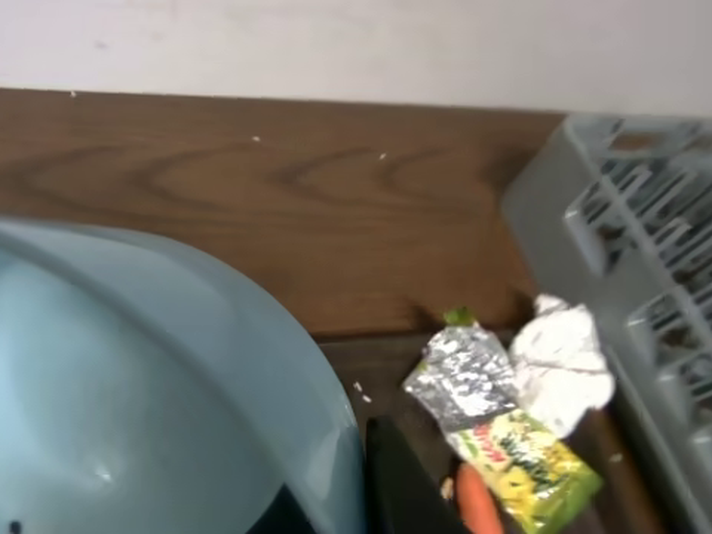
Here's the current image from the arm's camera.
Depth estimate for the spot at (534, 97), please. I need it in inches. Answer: 21.6in
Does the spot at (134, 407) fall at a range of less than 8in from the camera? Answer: yep
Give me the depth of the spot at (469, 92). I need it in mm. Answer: 518mm
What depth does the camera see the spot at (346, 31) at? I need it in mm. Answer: 424mm
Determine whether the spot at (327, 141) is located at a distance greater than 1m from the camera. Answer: nope
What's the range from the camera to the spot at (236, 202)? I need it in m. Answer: 0.380m
